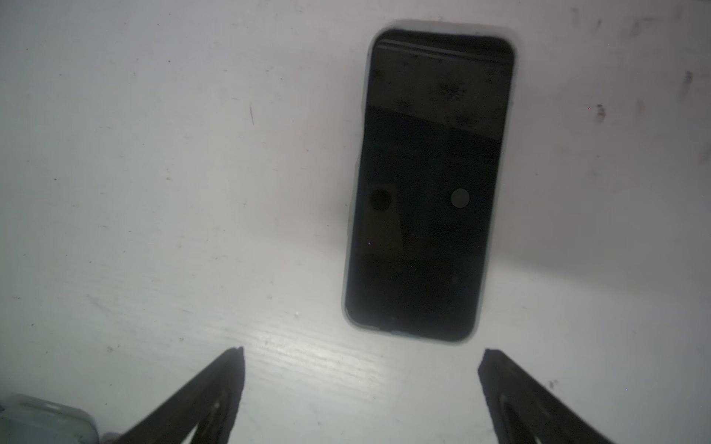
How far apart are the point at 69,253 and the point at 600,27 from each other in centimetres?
33.0

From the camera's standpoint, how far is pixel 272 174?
0.147m

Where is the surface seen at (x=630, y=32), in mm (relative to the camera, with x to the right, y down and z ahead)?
(136, -88, 119)

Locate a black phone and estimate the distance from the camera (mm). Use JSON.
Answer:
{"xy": [427, 184], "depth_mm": 133}

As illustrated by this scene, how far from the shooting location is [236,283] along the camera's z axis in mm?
156

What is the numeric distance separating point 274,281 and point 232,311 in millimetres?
34

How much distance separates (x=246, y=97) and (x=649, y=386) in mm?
270

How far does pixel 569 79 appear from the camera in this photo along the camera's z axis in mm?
125

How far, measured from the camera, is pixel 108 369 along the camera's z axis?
17.3cm

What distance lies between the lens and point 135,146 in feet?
0.507

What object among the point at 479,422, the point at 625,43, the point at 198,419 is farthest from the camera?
the point at 479,422

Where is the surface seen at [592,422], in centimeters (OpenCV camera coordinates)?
(13.4, 10.6, 13.9)

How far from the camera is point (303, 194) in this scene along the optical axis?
146 millimetres

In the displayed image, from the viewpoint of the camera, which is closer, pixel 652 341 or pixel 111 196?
pixel 652 341

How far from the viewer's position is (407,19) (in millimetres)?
131

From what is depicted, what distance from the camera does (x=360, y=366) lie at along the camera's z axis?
15.2 centimetres

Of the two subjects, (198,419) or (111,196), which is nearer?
(198,419)

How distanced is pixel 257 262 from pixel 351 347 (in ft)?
0.245

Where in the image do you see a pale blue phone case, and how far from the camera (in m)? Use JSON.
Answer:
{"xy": [479, 264], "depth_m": 0.133}
